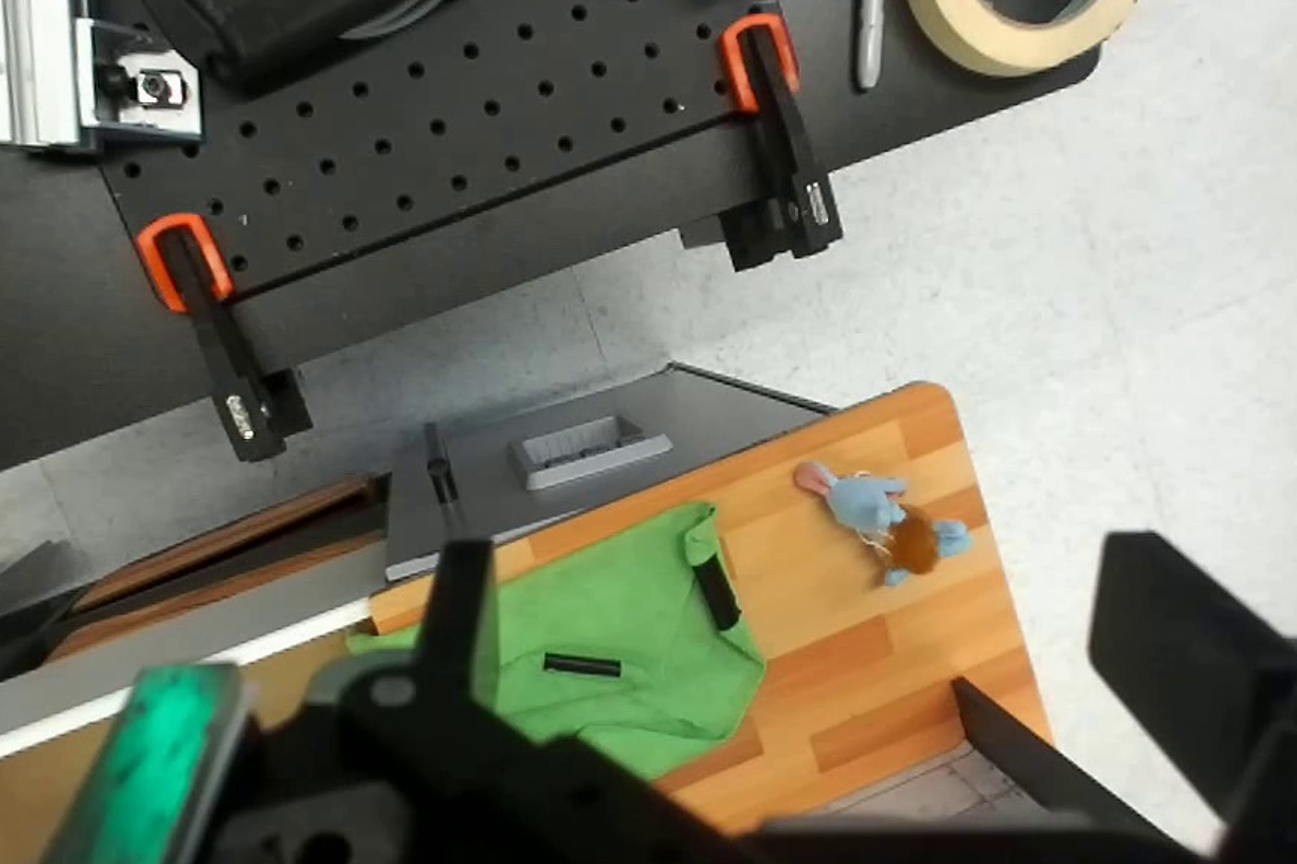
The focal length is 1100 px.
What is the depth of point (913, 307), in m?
1.296
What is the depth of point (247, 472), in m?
1.229
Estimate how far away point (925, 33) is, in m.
0.533
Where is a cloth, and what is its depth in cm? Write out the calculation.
Pixel: (610, 606)
Edge pixels: (578, 552), (672, 767)
Apparent span = sqrt((672 - 578)^2 + (767 - 552)^2) = 235 px
Actual span: about 14.7 cm
Distance = focal length * actual span / apparent span = 1100 * 14.7 / 235 = 68.8 cm
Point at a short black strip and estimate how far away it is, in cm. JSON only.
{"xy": [711, 571], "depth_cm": 66.7}
